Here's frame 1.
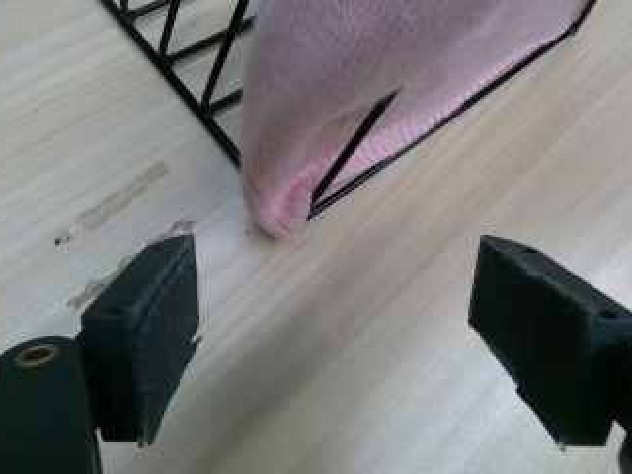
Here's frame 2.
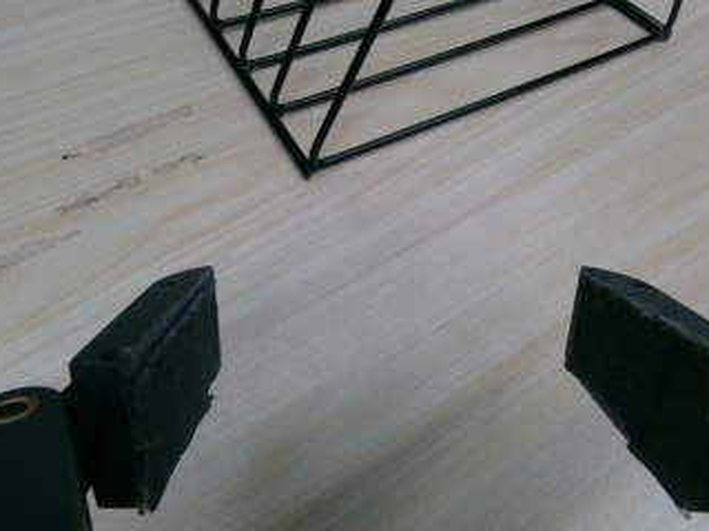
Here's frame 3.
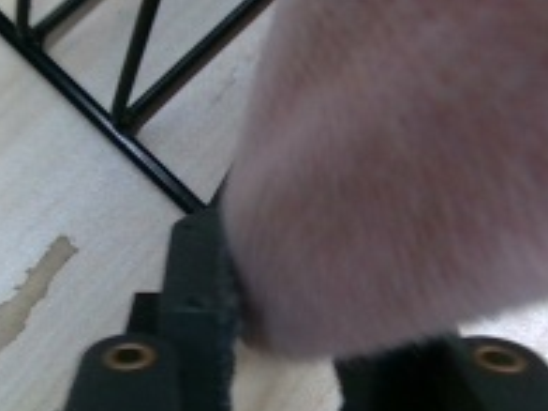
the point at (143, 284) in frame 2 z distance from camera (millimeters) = 151
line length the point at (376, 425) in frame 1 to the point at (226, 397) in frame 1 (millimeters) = 53
